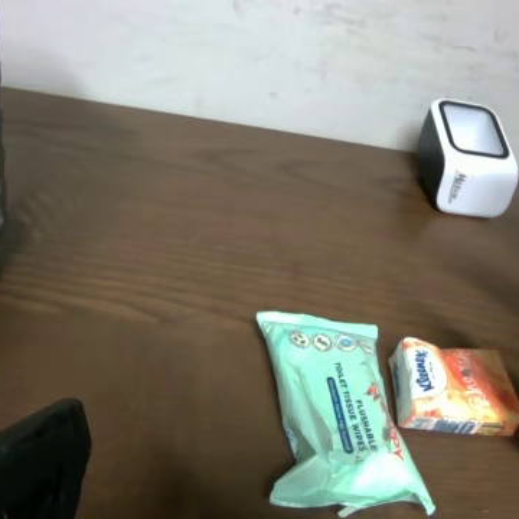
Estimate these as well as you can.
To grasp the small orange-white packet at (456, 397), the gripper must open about 5 cm.
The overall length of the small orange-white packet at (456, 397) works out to 8 cm.
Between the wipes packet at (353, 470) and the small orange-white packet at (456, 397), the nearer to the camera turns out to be the wipes packet.
